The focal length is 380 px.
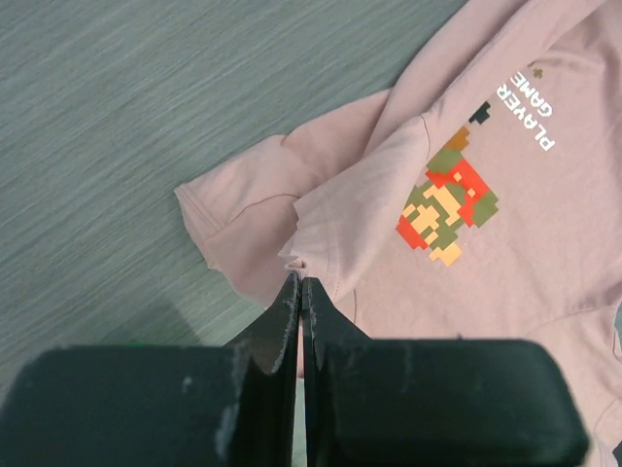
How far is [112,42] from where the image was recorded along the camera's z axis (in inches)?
13.53

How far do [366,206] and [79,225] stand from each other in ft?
0.84

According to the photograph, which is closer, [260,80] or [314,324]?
[314,324]

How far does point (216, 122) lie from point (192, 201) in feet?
0.26

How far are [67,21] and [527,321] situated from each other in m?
0.51

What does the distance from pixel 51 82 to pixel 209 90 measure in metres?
0.14

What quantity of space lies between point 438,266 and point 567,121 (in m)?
0.20

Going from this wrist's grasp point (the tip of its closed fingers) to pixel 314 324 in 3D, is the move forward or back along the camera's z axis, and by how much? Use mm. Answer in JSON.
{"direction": "back", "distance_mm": 55}

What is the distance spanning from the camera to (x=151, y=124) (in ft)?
1.13

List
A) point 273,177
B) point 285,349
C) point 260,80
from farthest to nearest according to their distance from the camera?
1. point 260,80
2. point 273,177
3. point 285,349

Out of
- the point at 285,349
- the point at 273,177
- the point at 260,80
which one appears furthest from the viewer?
the point at 260,80

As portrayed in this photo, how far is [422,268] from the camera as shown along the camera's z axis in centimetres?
36.1

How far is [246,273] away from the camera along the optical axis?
329 millimetres

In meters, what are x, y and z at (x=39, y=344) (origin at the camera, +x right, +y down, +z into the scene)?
(-0.239, 0.096, 0.331)

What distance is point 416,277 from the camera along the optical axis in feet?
1.18

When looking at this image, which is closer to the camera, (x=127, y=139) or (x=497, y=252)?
(x=127, y=139)

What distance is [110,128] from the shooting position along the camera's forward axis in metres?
0.34

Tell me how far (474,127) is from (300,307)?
0.33 meters

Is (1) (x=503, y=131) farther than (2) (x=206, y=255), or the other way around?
(1) (x=503, y=131)

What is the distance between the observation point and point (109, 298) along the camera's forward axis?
0.34 m

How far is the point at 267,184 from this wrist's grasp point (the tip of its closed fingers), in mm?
194

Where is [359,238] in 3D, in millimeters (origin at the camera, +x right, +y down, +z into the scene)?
(31, 2, 248)

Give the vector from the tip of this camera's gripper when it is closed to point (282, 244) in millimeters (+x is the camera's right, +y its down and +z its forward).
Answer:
(-22, -10, 181)

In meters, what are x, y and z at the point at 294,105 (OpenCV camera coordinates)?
(-0.016, -0.122, 0.357)

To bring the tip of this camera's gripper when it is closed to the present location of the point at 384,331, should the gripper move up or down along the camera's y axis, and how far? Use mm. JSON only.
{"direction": "down", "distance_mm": 70}

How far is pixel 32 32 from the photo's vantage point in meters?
0.34

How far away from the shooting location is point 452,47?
35.9cm
